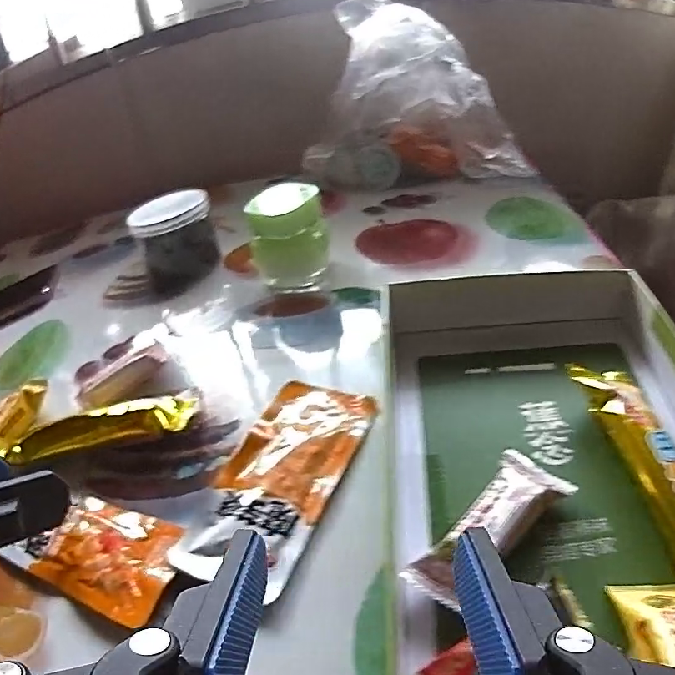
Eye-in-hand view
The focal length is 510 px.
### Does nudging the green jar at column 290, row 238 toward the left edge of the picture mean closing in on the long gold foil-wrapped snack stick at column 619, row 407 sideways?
No.

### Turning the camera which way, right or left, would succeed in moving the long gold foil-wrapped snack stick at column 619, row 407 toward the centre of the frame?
Right.

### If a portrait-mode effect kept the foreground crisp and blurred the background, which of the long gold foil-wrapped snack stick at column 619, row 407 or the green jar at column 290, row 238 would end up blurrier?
The green jar.

